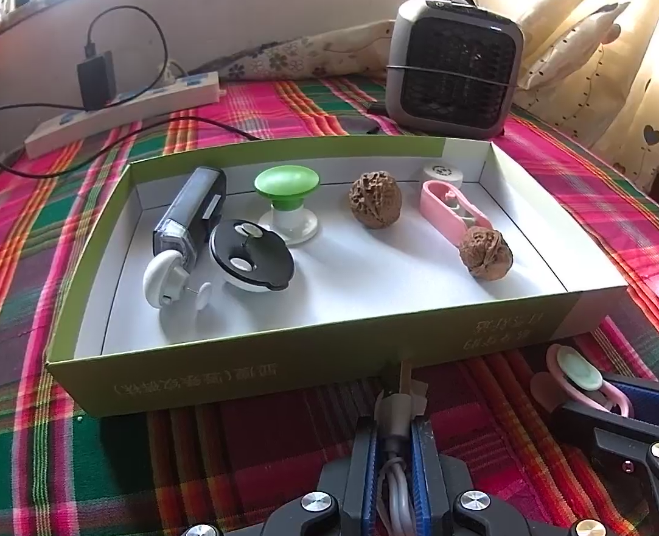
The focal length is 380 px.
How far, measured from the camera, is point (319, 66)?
46.6 cm

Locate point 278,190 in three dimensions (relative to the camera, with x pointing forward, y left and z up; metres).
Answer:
(0.178, 0.025, 0.038)

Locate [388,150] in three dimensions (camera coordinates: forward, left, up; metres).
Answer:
(0.231, -0.035, 0.076)

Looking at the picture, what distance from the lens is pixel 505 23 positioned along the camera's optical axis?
9.99 inches

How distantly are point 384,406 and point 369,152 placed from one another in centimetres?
16.5

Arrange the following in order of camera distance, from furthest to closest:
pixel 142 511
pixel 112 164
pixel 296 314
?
1. pixel 112 164
2. pixel 296 314
3. pixel 142 511

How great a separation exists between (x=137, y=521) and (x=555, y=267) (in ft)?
0.77

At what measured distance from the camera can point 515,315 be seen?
12.7 centimetres

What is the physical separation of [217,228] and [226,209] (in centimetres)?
5.7

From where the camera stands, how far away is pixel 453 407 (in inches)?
5.08

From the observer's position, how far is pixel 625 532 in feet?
0.27

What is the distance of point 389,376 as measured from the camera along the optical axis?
129 mm

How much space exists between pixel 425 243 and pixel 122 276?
163mm

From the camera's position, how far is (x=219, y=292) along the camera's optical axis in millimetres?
169

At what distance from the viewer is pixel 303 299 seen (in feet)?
0.55

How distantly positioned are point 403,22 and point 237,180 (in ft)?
0.67

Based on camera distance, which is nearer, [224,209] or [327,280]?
[327,280]

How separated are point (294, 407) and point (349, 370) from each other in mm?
25

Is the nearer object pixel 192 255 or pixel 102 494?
pixel 102 494

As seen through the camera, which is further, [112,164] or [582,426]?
[112,164]

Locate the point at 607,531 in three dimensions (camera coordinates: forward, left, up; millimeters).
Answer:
(46, -56, -52)

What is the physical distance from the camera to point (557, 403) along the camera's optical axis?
12.4cm

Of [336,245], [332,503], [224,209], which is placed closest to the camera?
[332,503]
